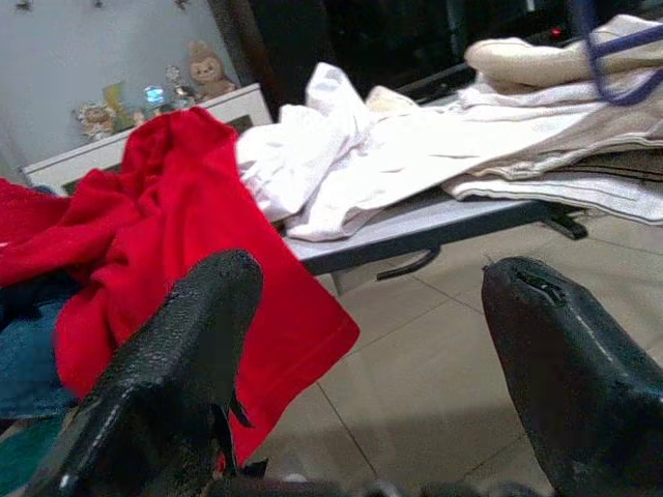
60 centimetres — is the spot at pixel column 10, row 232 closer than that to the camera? Yep
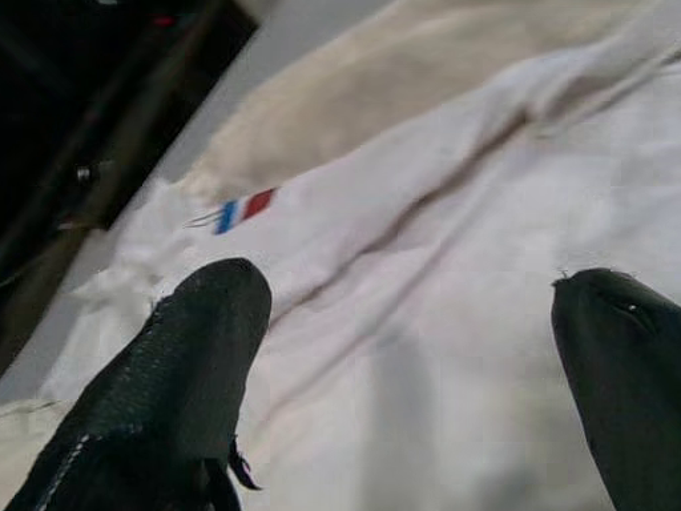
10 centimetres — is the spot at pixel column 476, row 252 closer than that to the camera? Nope
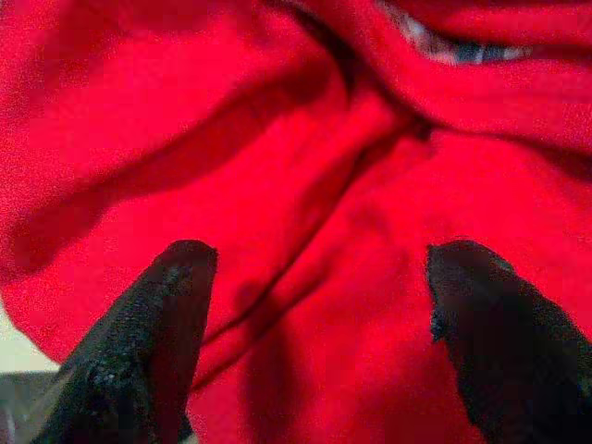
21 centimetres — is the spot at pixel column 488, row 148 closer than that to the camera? Yep
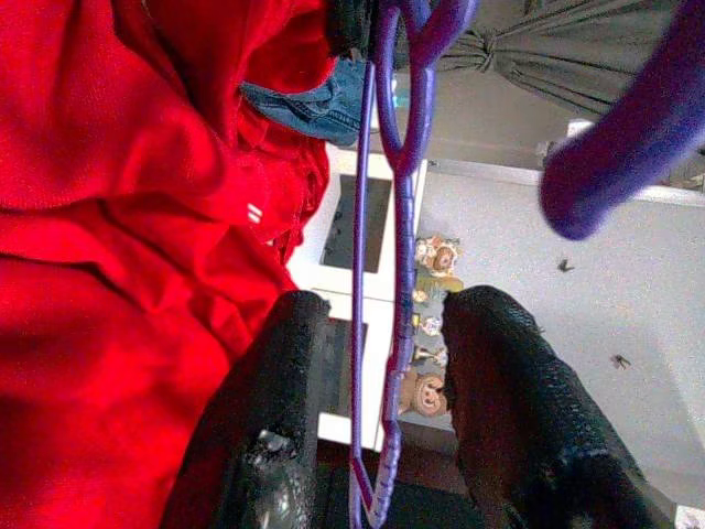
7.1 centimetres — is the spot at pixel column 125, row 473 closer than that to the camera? Nope
